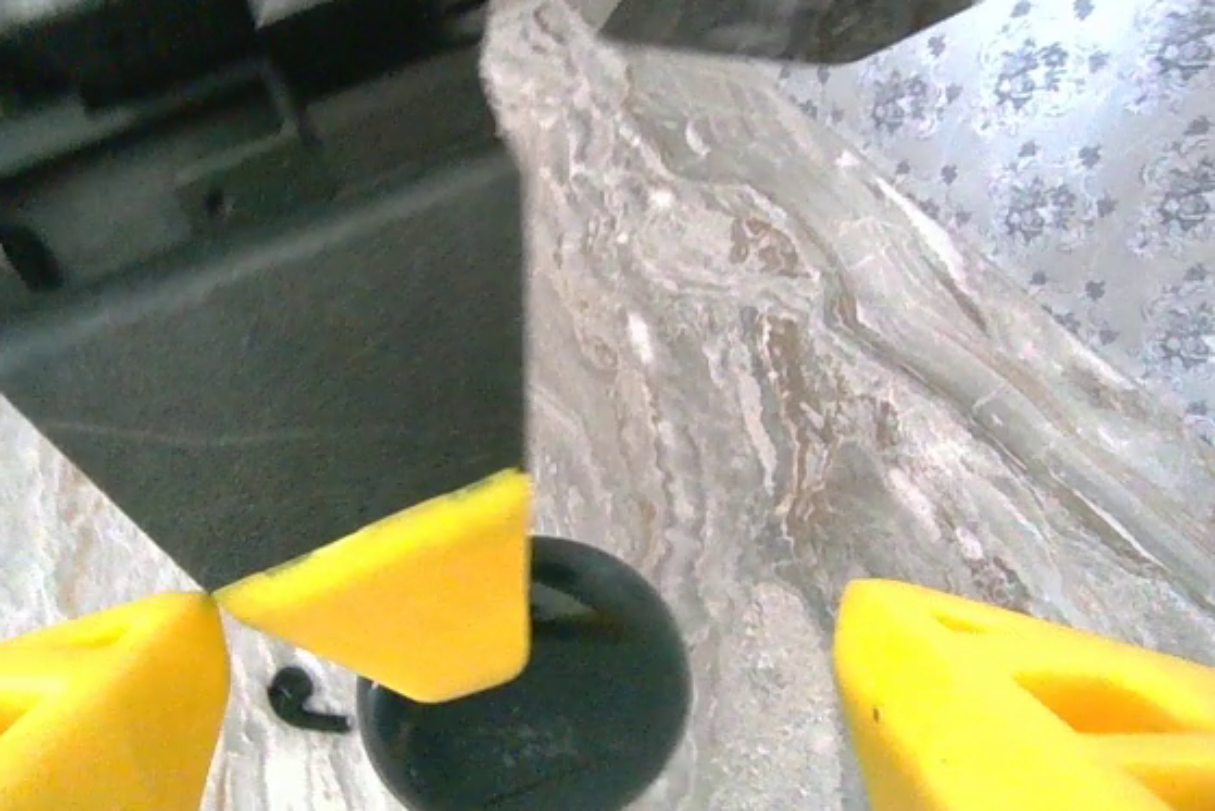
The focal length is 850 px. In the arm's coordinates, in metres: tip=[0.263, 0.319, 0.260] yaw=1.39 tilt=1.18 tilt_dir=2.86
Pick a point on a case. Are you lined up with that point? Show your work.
Case: pixel (585, 699)
Spot straight below the gripper: (513, 660)
Gap right in the picture ~ 0.013 m
Gap up in the picture ~ 0.000 m
Picture right, in the arm's axes = (cos(yaw), sin(yaw)) = (cos(1.39), sin(1.39)) = (0.180, 0.984)
Picture up, in the arm's axes = (-sin(yaw), cos(yaw)) = (-0.984, 0.180)
Move = gap right * picture right + gap up * picture up = 0.013 * (0.180, 0.984) + 0.000 * (-0.984, 0.180) = (0.002, 0.013) m
New position = tip + move = (0.263, 0.319) + (0.002, 0.013) = (0.265, 0.332) m
Length of the move = sqrt(0.002**2 + 0.013**2) = 0.013 m
Lined up (within 0.02 m)? 0.013 < 0.02, so yes
